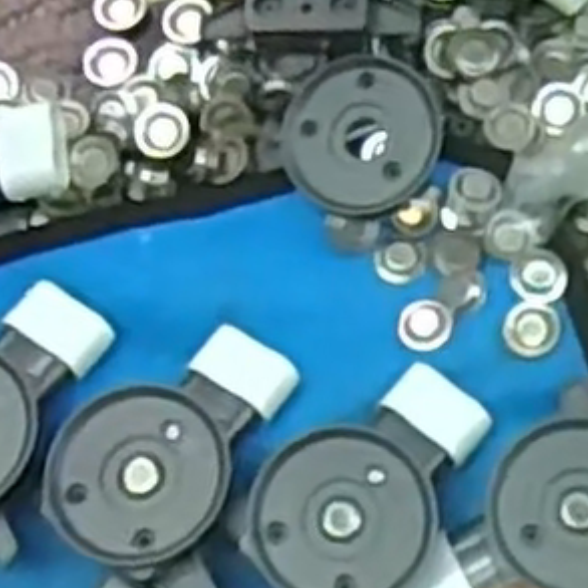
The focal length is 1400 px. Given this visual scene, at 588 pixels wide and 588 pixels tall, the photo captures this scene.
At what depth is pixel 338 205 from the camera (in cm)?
36.8

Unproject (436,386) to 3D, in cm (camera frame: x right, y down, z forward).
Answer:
(3.6, 2.3, 35.2)

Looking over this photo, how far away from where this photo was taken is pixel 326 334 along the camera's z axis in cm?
36.9

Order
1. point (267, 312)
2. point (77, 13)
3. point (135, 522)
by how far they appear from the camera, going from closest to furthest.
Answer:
point (135, 522) < point (267, 312) < point (77, 13)

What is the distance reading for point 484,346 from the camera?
357mm

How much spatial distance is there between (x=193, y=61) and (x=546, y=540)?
0.17 m

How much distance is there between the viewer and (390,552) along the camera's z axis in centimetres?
32.9

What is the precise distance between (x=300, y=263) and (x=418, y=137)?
46 mm

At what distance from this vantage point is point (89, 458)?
340mm

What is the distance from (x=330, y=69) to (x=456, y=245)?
59 mm

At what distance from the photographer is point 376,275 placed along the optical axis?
376 millimetres

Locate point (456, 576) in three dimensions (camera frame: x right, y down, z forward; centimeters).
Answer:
(3.8, 6.6, 33.1)

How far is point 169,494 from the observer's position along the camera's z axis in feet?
1.10

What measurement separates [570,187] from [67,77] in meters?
0.15

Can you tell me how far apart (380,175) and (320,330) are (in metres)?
0.04

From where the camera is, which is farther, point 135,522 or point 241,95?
point 241,95

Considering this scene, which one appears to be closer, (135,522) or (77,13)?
(135,522)

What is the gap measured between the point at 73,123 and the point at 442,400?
0.424ft

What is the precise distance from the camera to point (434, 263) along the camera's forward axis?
0.37m

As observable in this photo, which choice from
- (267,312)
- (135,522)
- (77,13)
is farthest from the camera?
(77,13)

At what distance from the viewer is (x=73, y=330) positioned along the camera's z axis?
1.206ft

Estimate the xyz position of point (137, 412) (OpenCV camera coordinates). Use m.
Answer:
(-0.037, 0.028, 0.343)
